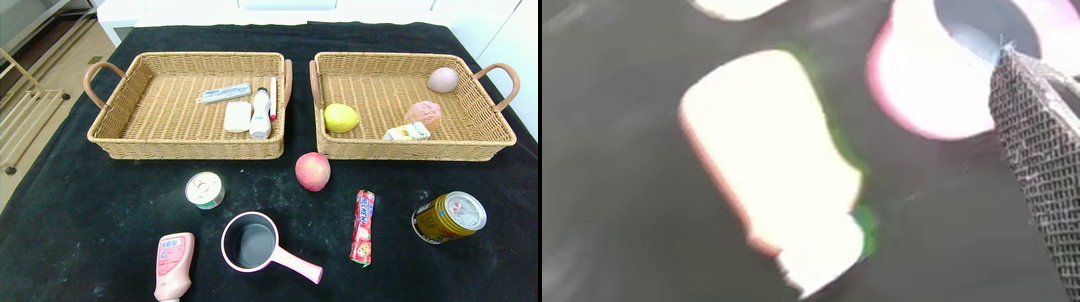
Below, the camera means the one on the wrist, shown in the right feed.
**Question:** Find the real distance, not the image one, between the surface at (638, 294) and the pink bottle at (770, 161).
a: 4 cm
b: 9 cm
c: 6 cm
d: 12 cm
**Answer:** b

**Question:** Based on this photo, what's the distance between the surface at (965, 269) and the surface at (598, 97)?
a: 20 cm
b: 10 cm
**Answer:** a

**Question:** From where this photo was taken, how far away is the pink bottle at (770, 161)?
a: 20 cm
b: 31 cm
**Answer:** b

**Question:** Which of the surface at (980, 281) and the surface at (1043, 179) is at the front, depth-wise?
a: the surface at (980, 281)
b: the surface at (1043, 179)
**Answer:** b

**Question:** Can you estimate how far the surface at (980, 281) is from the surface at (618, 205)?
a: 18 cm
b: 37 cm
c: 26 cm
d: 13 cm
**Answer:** a

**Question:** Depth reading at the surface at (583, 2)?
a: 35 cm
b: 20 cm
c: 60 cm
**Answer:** a

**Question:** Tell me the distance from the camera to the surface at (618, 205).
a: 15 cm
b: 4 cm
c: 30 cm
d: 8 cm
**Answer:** c

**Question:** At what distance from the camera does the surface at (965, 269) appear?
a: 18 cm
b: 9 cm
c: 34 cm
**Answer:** c

